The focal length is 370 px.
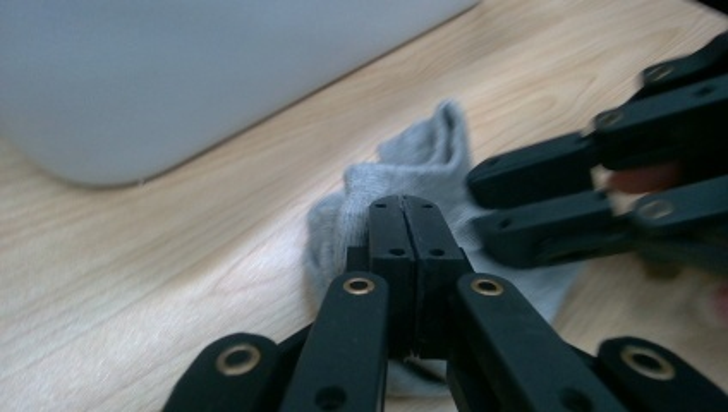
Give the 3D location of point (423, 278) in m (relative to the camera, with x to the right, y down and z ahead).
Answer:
(0.011, 0.014, 0.072)

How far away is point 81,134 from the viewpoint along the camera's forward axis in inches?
4.18

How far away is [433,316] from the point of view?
73mm

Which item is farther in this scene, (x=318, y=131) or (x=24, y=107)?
(x=318, y=131)

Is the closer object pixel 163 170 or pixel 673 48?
pixel 163 170

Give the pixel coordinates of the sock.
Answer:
(412, 158)

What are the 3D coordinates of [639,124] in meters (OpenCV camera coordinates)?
(0.083, -0.025, 0.112)

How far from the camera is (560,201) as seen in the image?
0.110 meters

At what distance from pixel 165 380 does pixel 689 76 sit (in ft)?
0.579

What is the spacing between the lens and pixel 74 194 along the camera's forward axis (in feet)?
0.413

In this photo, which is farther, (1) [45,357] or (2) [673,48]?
(2) [673,48]

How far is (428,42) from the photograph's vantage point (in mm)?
226

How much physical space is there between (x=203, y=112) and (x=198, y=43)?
0.026 m

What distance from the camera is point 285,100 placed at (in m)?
0.162

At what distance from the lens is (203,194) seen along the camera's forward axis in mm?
134

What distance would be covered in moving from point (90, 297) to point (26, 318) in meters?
0.015

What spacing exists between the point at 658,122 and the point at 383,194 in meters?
0.087

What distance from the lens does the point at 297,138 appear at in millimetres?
159
